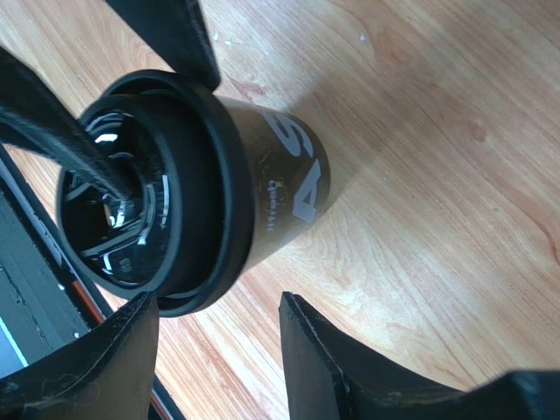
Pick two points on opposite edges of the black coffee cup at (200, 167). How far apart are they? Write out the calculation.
Actual span ≈ 6.6 cm
Endpoints: (155, 293), (225, 98)
Span in the image = √((225 - 155)² + (293 - 98)²) = 207 px
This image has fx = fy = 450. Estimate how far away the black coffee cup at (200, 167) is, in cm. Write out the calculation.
Depth = focal length · actual span / span in the image = 450 · 6.6 / 207 = 14.3 cm
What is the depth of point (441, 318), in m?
0.205
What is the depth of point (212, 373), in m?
0.304
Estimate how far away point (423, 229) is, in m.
0.201
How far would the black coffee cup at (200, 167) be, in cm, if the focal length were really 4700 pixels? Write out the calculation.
Depth = focal length · actual span / span in the image = 4700 · 6.6 / 207 = 149.9 cm
